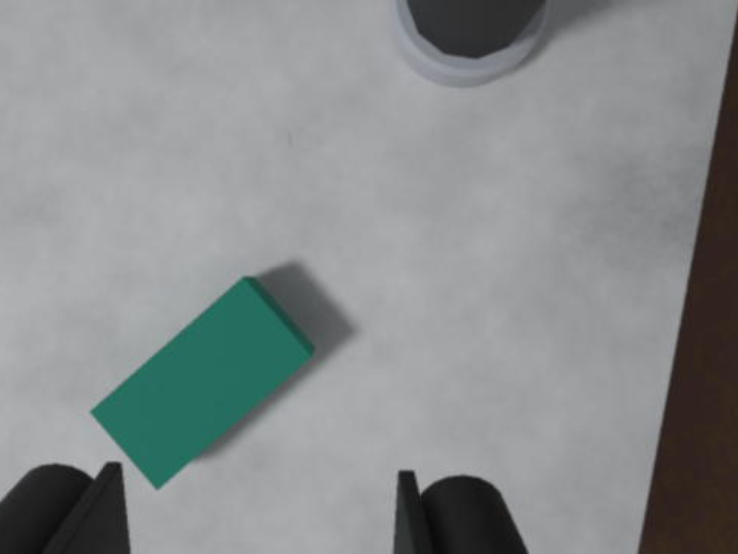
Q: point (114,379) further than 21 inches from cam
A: no
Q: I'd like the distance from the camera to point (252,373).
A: 11 inches
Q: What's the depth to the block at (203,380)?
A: 11 inches
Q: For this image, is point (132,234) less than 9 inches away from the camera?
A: no
